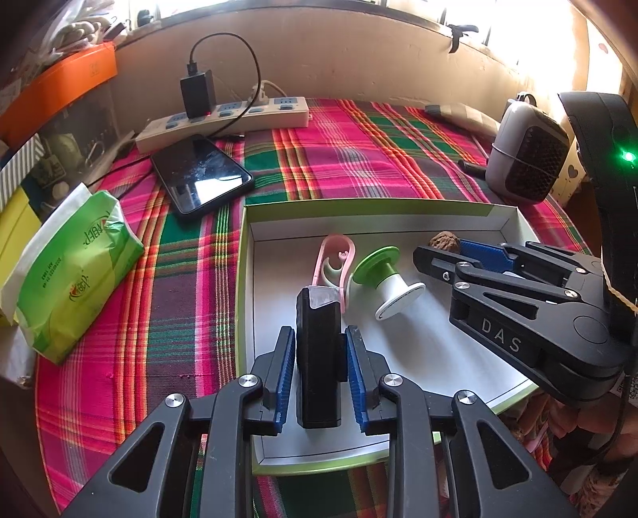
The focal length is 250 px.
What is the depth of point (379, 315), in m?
0.130
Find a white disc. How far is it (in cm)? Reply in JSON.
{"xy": [393, 306], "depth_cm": 12.8}
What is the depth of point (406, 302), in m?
0.132
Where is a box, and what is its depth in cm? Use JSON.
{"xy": [419, 344], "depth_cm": 13.8}
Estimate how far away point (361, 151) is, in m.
0.257
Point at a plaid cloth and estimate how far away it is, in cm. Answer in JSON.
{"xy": [160, 337], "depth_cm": 13.1}
